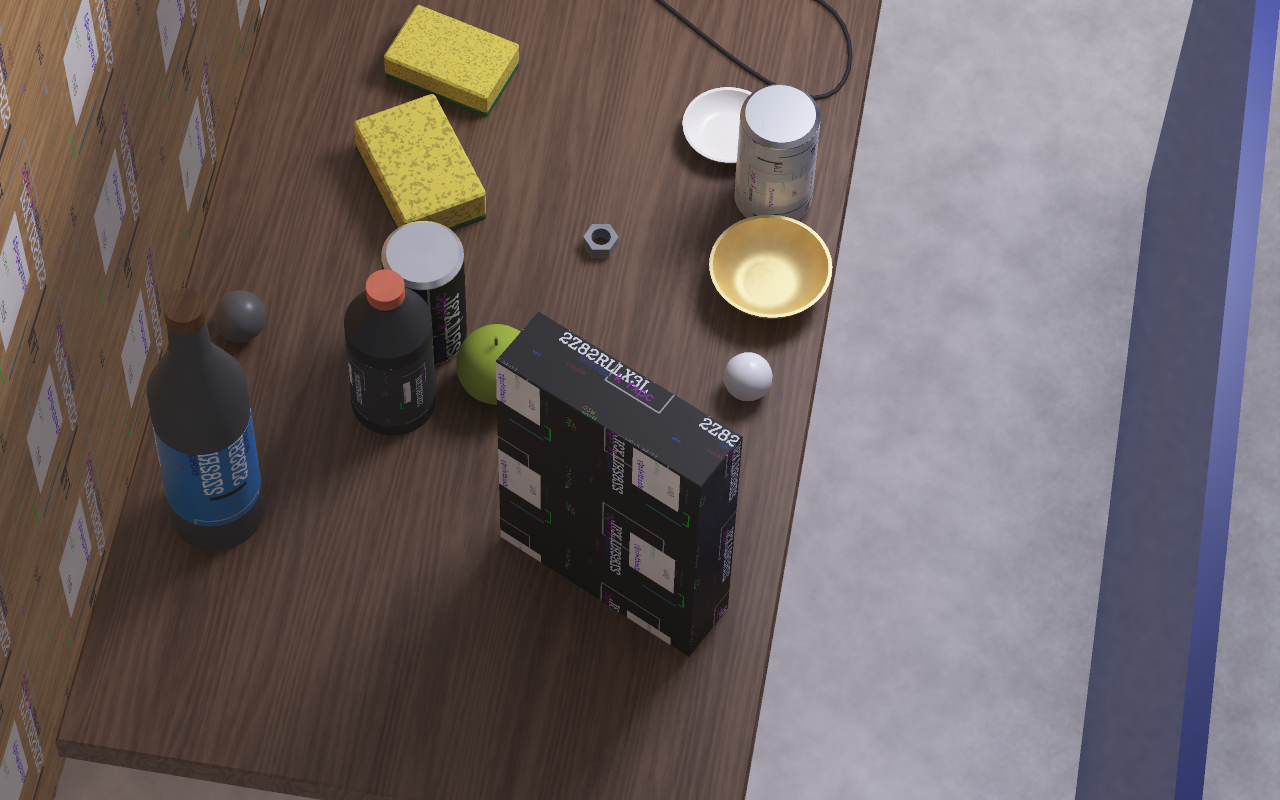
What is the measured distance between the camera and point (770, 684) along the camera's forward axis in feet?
12.18

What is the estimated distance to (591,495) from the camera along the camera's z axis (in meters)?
2.70

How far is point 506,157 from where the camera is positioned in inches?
120.34

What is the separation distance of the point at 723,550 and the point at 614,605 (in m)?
0.14

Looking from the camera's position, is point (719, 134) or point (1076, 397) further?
point (1076, 397)

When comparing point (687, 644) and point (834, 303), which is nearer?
point (687, 644)

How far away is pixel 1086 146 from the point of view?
13.379ft

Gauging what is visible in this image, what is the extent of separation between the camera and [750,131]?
9.606 ft

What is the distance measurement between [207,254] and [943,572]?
1.08 meters

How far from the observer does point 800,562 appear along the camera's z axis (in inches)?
149.16

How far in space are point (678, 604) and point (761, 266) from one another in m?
0.37

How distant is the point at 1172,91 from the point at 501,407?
1402 millimetres

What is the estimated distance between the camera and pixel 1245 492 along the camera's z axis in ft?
12.61

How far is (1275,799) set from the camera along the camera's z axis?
3.66 m

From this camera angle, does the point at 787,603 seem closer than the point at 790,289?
No

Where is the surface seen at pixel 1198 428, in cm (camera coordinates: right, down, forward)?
(44.6, 2.3, 286.4)

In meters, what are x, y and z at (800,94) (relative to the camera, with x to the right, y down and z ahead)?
(0.132, -0.251, 2.947)
